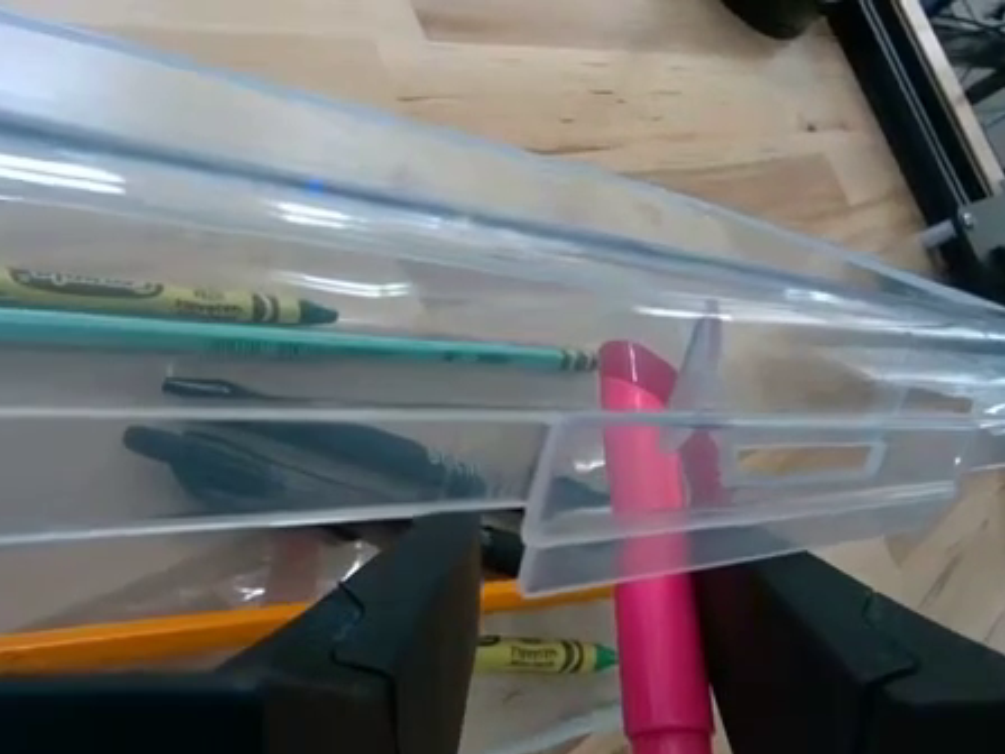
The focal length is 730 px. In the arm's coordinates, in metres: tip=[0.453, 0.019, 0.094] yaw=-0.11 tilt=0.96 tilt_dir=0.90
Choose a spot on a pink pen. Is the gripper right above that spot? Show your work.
Pink pen: at (658, 627)
Where the gripper would land: (342, 609)
Offset right in the picture ~ -0.003 m
Offset up in the picture ~ -0.015 m
Picture right, in the arm's axes = (cos(yaw), sin(yaw)) = (cos(-0.11), sin(-0.11)) = (0.994, -0.110)
Picture up, in the arm's axes = (-sin(yaw), cos(yaw)) = (0.110, 0.994)
Move = offset right * picture right + offset up * picture up = -0.003 * (0.994, -0.110) + (-0.015) * (0.110, 0.994) = (-0.005, -0.015) m
New position = tip + move = (0.453, 0.019) + (-0.005, -0.015) = (0.448, 0.004) m
Distance to move = sqrt((-0.005)**2 + (-0.015)**2) = 0.016 m
Lined up (within 0.02 m)? 0.016 < 0.02, so yes
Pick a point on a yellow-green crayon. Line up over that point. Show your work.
Yellow-green crayon: at (508, 654)
Where the gripper would land: (342, 609)
Offset right in the picture ~ 0.048 m
Offset up in the picture ~ -0.008 m
Picture right, in the arm's axes = (cos(yaw), sin(yaw)) = (cos(-0.11), sin(-0.11)) = (0.994, -0.110)
Picture up, in the arm's axes = (-sin(yaw), cos(yaw)) = (0.110, 0.994)
Move = offset right * picture right + offset up * picture up = 0.048 * (0.994, -0.110) + (-0.008) * (0.110, 0.994) = (0.047, -0.013) m
New position = tip + move = (0.453, 0.019) + (0.047, -0.013) = (0.500, 0.006) m
Distance to move = sqrt(0.047**2 + (-0.013)**2) = 0.049 m
Lined up already (within 0.02 m)? 0.049 >= 0.02, so no
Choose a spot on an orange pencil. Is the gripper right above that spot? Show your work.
Orange pencil: at (99, 647)
Where the gripper would land: (342, 609)
Offset right in the picture ~ -0.051 m
Offset up in the picture ~ -0.013 m
Picture right, in the arm's axes = (cos(yaw), sin(yaw)) = (cos(-0.11), sin(-0.11)) = (0.994, -0.110)
Picture up, in the arm's axes = (-sin(yaw), cos(yaw)) = (0.110, 0.994)
Move = offset right * picture right + offset up * picture up = -0.051 * (0.994, -0.110) + (-0.013) * (0.110, 0.994) = (-0.052, -0.007) m
New position = tip + move = (0.453, 0.019) + (-0.052, -0.007) = (0.401, 0.012) m
Distance to move = sqrt((-0.052)**2 + (-0.007)**2) = 0.052 m
Lined up (within 0.02 m)? 0.052 >= 0.02, so no
